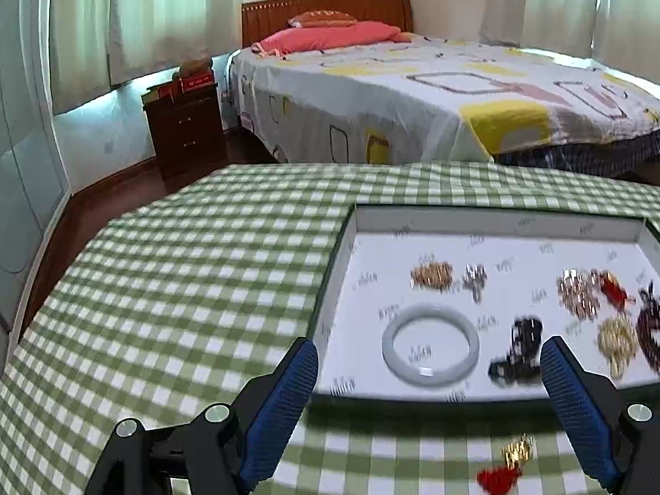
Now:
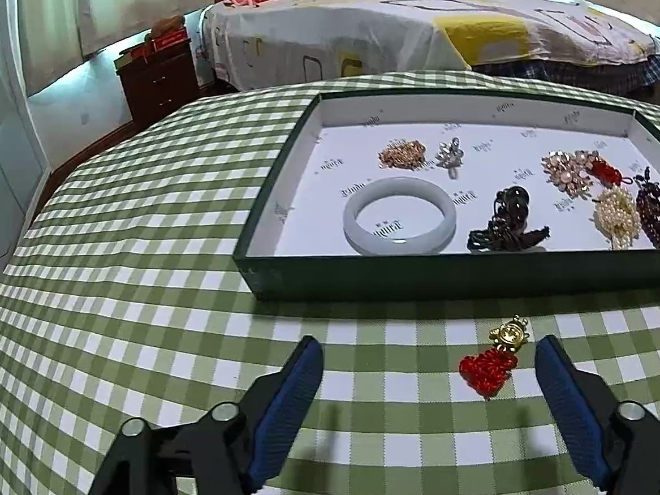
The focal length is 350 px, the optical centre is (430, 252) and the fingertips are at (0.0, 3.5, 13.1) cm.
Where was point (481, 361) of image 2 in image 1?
[494, 474]
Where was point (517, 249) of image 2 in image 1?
[529, 377]
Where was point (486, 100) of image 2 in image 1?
[509, 216]
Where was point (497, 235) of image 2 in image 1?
[513, 366]
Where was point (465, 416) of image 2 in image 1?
out of view
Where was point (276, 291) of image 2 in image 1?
[328, 405]
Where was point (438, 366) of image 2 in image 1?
[460, 476]
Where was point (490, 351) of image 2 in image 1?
[501, 466]
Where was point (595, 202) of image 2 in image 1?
[600, 329]
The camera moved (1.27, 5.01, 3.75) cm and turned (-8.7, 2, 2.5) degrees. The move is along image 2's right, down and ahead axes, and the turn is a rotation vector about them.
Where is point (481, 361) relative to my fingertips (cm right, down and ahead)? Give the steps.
Match in image 1: (494, 474)
Lens distortion: too large to triangulate
Depth ≈ 14.7 cm
Right of the camera ≈ 2.2 cm
Down from the camera ≈ 4.8 cm
From the fingertips = (right, down, depth) − fingertips = (2.2, 4.8, 14.7) − (0.0, 3.5, 13.1) = (2.2, 1.3, 1.6) cm
Between the fingers? maybe
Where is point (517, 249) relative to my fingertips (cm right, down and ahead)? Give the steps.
Match in image 1: (529, 377)
Lens distortion: too large to triangulate
Depth ≈ 19.6 cm
Right of the camera = (x − centre x) × depth ÷ focal length = (517 − 430) × 19.6 ÷ 350 = 4.9 cm
Down from the camera = (y − centre y) × depth ÷ focal length = (249 − 252) × 19.6 ÷ 350 = -0.2 cm
From the fingertips = (right, down, depth) − fingertips = (4.9, -0.2, 19.6) − (0.0, 3.5, 13.1) = (4.9, -3.7, 6.5) cm
Between the fingers? no
